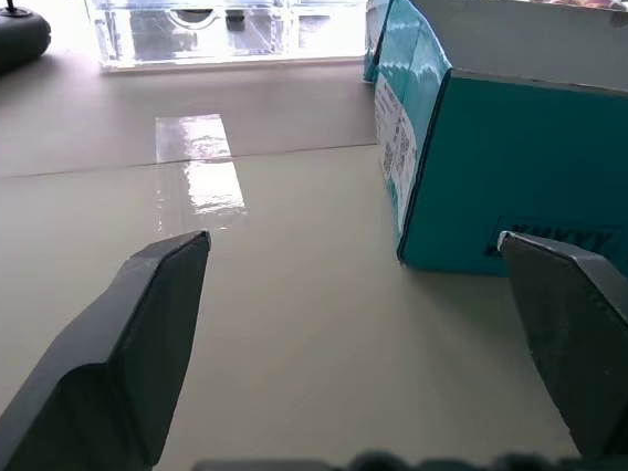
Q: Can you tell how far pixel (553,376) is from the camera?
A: From the viewpoint of this photo, pixel (553,376) is 8.0 centimeters away.
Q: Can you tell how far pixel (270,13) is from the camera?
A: From the viewpoint of this photo, pixel (270,13) is 35.0 centimeters away.
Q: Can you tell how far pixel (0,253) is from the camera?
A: From the viewpoint of this photo, pixel (0,253) is 18.9 centimeters away.
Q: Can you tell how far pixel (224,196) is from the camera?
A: From the viewpoint of this photo, pixel (224,196) is 23.1 centimeters away.
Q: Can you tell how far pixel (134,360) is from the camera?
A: From the viewpoint of this photo, pixel (134,360) is 6.4 centimeters away.
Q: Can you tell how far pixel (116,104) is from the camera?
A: From the viewpoint of this photo, pixel (116,104) is 30.8 centimeters away.
